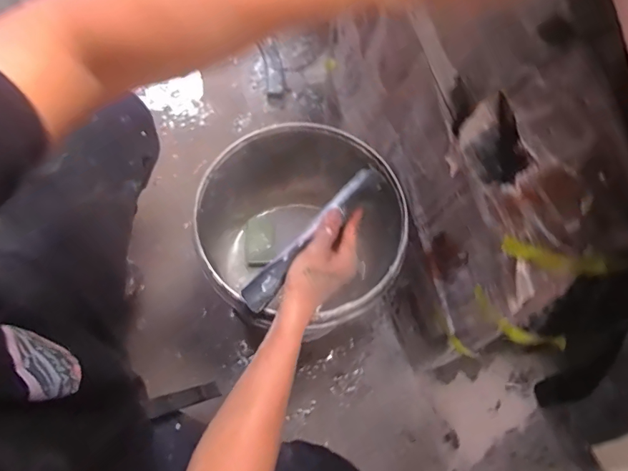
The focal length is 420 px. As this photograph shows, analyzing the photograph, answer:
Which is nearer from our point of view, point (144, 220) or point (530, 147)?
point (530, 147)

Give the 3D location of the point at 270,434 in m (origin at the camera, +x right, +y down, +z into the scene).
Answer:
(-0.047, 0.214, 0.449)

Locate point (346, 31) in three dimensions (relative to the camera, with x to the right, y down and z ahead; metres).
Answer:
(0.057, -0.356, 0.730)

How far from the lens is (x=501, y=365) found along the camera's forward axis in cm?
86.9

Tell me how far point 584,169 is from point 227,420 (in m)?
0.437

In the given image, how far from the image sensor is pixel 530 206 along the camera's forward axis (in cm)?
41.0

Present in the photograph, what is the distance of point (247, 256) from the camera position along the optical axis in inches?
32.10

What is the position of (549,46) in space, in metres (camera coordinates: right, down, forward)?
(0.199, -0.160, 0.352)

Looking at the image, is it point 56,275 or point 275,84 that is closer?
point 56,275

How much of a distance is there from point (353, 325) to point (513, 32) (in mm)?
647

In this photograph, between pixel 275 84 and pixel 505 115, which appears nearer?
pixel 505 115

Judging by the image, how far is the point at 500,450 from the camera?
31.65 inches

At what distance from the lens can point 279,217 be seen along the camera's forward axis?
83.8 cm

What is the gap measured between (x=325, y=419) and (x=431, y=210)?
47.7 centimetres

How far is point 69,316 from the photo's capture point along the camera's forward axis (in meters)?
0.563

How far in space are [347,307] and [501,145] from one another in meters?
0.267

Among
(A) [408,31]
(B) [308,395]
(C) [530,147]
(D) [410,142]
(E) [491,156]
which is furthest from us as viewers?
(B) [308,395]

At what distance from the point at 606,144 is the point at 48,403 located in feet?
1.536

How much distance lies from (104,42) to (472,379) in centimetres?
85.1

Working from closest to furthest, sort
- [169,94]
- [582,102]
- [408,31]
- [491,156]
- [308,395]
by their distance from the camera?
[582,102] → [491,156] → [408,31] → [308,395] → [169,94]

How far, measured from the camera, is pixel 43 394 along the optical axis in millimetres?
275

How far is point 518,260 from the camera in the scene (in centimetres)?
43.2

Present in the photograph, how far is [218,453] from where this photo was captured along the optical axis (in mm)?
443
